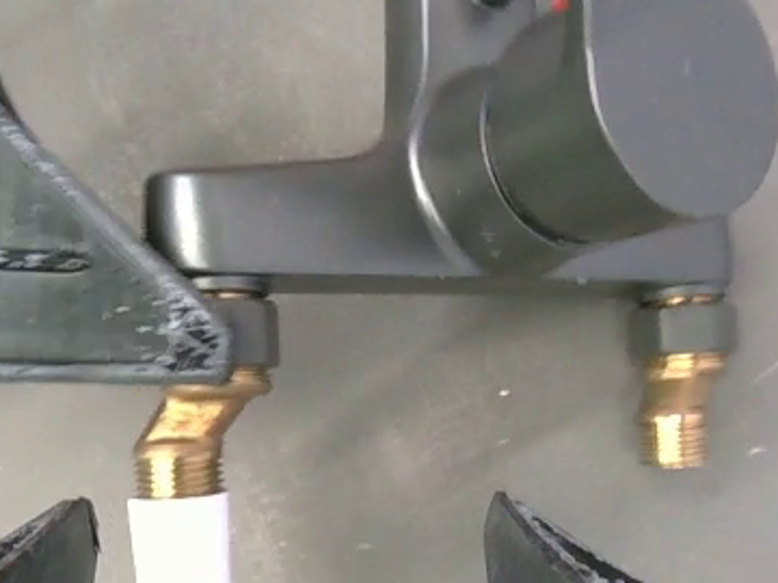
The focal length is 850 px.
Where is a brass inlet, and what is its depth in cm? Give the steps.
Location: (675, 376)
Edge pixels: (674, 469), (686, 353)
Apparent size = √((686 − 674)² + (469 − 353)²) = 117 px
Real size ≈ 3.4 cm
Depth = focal length × real size ÷ apparent size = 850 × 3.4 ÷ 117 = 24.7 cm
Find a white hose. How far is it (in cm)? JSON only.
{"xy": [180, 543], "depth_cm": 18.4}
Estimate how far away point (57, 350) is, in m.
0.169
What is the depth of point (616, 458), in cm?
26.6
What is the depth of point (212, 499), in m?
0.188
